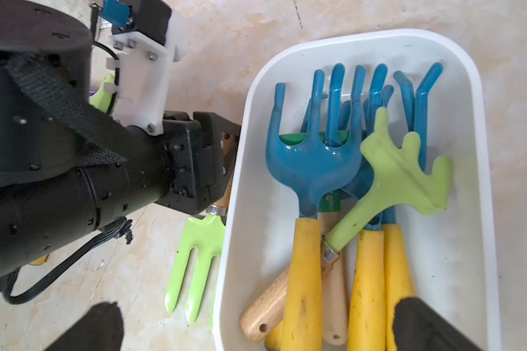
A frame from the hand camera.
Looking at this photo, what's the depth of the storage box at pixel 486,170, in inches? Don't use digits. -> seven inches
What side-to-side motion aligns the claw with the storage box at pixel 486,170, in inches? Don't use digits. -> right five inches
